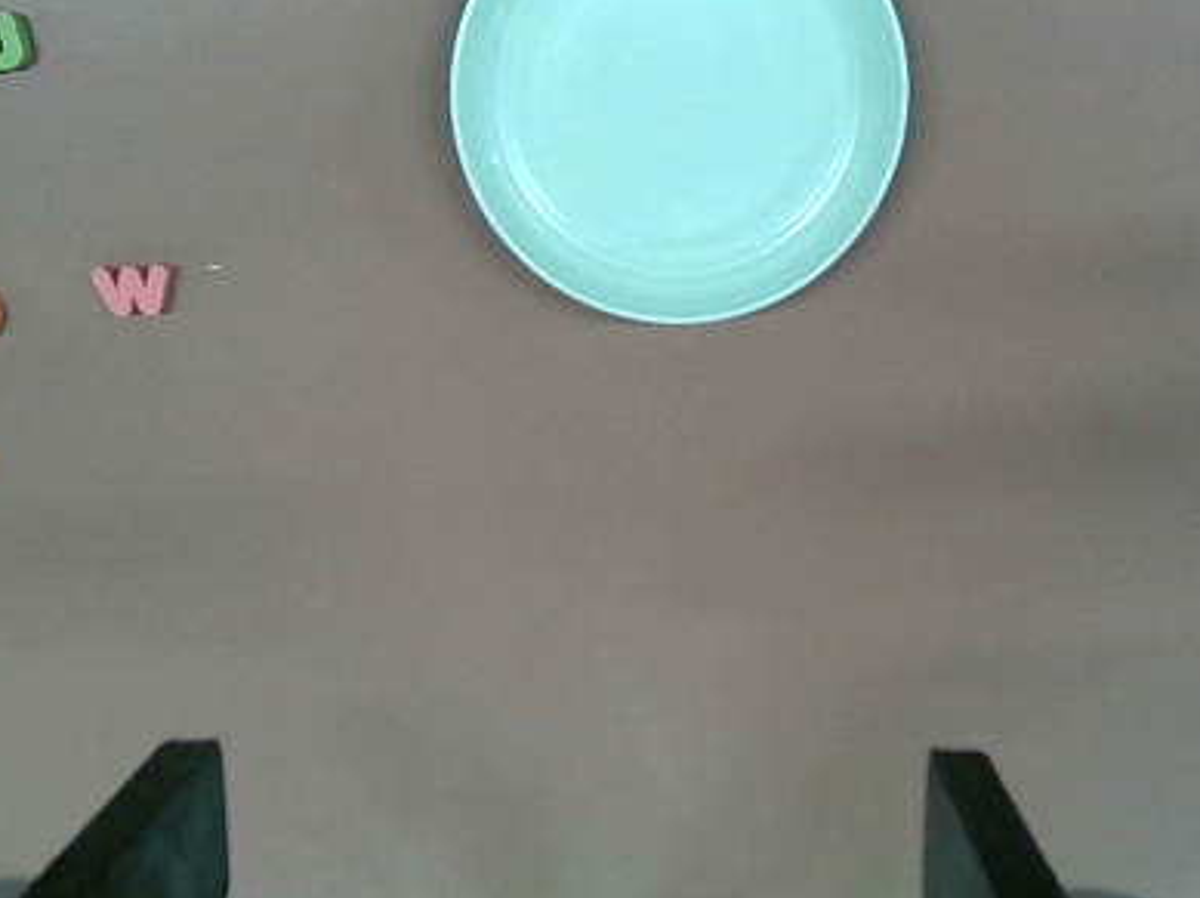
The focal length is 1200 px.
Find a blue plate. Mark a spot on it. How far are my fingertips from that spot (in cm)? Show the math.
Where the fingertips would meet: at (586, 776), depth ≈ 16.4 cm
Blue plate: at (680, 81), depth ≈ 53.7 cm
Forward = object depth - fingertip depth = 53.7 - 16.4 = 37.3 cm
Right of the fingertips ≈ 1.8 cm
Down from the fingertips ≈ -17.6 cm
Distance = √(forward² + right² + down²) = √(37.3² + 1.8² + (-17.6)²) = 41.3 cm
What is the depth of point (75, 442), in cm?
59.2
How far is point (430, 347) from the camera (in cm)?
57.8
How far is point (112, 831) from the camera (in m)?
0.125
